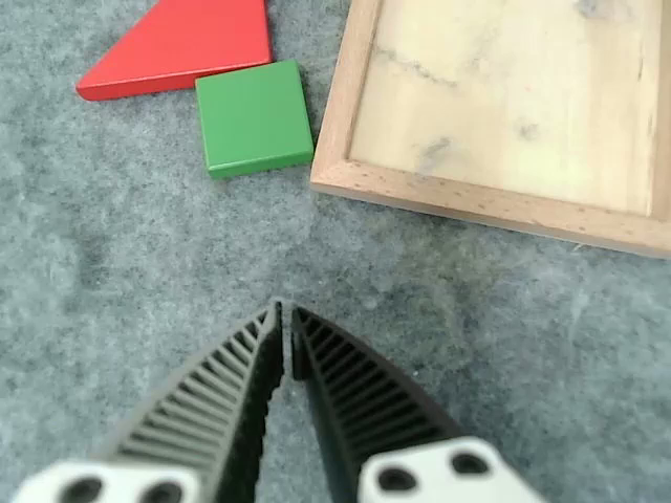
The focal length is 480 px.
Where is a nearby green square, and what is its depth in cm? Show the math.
Pixel: (256, 116)
Edge pixels: (202, 129), (307, 110)
Apparent size = √((307 − 202)² + (129 − 110)²) = 107 px
Real size ≈ 3.7 cm
Distance = focal length × real size / apparent size = 480 × 3.7 / 107 = 16.6 cm
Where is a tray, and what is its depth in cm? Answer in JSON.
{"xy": [472, 204], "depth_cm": 15.6}
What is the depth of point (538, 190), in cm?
16.2
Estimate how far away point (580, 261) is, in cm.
15.9
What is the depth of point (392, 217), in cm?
16.4
